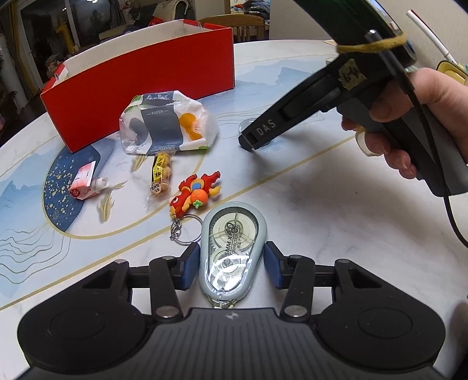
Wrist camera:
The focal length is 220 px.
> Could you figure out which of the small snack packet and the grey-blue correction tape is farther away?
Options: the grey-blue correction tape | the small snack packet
the small snack packet
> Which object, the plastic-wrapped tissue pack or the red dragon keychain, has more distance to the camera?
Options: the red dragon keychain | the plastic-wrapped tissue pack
the plastic-wrapped tissue pack
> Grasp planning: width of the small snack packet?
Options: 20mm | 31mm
20mm
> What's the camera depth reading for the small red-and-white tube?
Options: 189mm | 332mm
189mm
